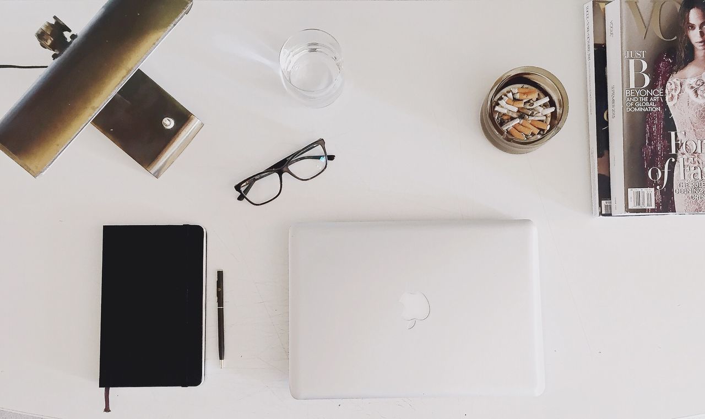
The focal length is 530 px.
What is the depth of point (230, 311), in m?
0.705
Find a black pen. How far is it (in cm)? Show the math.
Pixel: (221, 318)
Edge pixels: (219, 270), (221, 368)
Size in pixels = √((221 − 219)² + (368 − 270)²) = 98 px
True size ≈ 12.7 cm
Depth = focal length × true size / size in pixels = 530 × 12.7 / 98 = 68.7 cm
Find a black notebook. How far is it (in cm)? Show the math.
Pixel: (152, 305)
Edge pixels: (150, 386), (155, 225)
Size in pixels = √((155 − 150)² + (386 − 225)²) = 161 px
True size ≈ 20.5 cm
Depth = focal length × true size / size in pixels = 530 × 20.5 / 161 = 67.5 cm
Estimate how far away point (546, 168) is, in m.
0.711
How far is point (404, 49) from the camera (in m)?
0.712
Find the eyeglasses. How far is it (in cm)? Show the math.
Pixel: (287, 164)
Edge pixels: (238, 199), (325, 151)
Size in pixels = √((325 − 238)² + (199 − 151)²) = 99 px
True size ≈ 13.2 cm
Depth = focal length × true size / size in pixels = 530 × 13.2 / 99 = 70.7 cm
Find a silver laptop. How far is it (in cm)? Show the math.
Pixel: (414, 310)
Edge pixels: (289, 310), (538, 308)
Size in pixels = √((538 − 289)² + (310 − 308)²) = 249 px
True size ≈ 30.8 cm
Depth = focal length × true size / size in pixels = 530 × 30.8 / 249 = 65.6 cm
